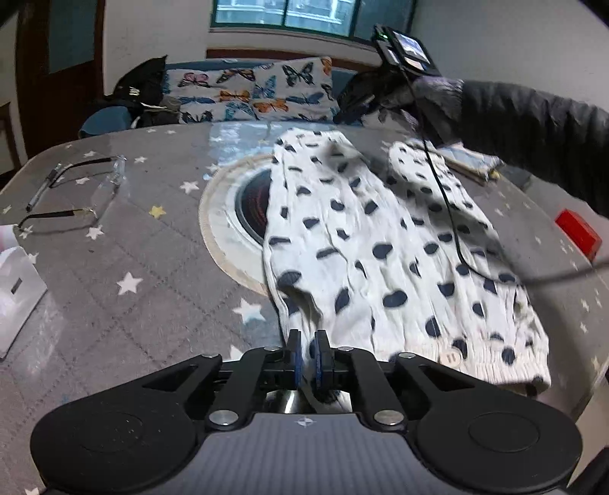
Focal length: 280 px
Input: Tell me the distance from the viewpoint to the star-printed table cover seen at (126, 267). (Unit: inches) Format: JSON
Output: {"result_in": 8.2}
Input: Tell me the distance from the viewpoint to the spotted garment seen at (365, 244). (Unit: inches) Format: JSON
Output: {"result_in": 10.7}
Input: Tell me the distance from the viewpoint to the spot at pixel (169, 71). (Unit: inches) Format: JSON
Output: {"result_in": 51.7}
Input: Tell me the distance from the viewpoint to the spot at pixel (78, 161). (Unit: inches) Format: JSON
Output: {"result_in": 13.3}
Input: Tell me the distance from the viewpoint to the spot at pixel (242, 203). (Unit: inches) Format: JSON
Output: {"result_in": 11.8}
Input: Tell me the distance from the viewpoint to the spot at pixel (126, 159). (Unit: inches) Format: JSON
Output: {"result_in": 13.7}
